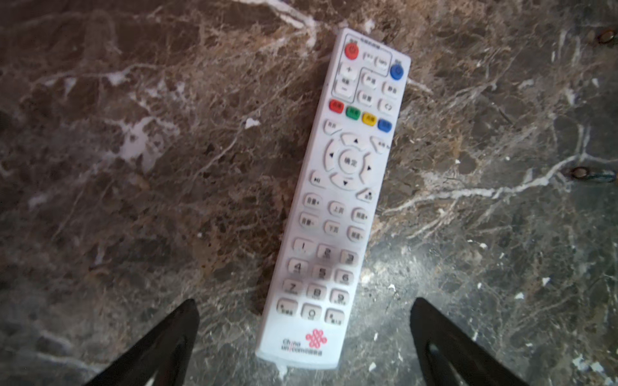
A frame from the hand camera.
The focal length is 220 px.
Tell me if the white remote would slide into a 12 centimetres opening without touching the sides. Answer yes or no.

Yes

